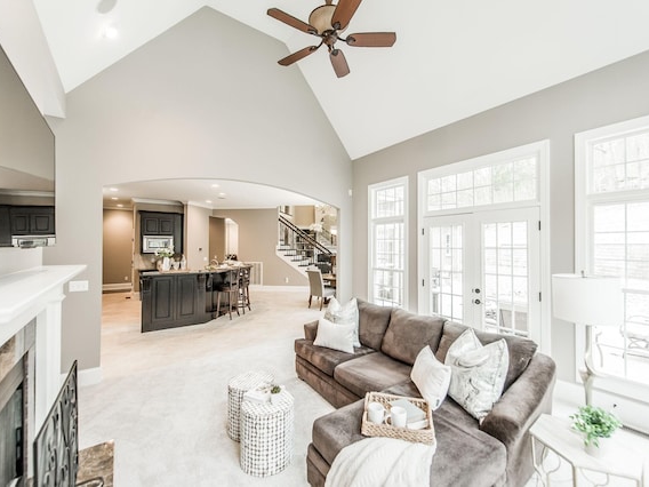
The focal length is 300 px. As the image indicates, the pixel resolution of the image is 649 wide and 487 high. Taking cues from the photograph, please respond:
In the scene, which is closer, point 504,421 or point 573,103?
point 504,421

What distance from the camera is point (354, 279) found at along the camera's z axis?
6053 mm

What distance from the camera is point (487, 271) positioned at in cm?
385

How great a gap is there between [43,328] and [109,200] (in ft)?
25.8

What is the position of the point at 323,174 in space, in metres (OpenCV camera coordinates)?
(0.00, -1.29, 5.62)

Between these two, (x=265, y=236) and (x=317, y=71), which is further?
(x=265, y=236)

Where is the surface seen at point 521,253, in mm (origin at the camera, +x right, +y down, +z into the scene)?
(2329, 115, 3504)

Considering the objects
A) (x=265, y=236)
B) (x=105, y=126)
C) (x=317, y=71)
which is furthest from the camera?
(x=265, y=236)

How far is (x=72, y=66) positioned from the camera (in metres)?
3.27

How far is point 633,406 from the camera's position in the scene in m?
2.68

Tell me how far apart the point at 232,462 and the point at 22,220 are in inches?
81.3

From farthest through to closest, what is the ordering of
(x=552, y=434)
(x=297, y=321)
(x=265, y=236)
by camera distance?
(x=265, y=236)
(x=297, y=321)
(x=552, y=434)

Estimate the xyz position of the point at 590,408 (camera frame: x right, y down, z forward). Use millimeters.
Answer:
(1542, 957, 1712)

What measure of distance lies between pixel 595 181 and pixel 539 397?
235 centimetres

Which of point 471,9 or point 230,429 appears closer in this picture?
point 230,429

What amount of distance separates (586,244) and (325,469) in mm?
3210

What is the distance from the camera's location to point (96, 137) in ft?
12.1

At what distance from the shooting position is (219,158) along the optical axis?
447 centimetres

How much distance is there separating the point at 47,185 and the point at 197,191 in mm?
5577

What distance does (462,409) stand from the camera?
7.00 ft

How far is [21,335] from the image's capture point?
1.68 metres

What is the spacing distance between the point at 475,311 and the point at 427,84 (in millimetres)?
3097

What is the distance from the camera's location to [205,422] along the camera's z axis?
2.79 m
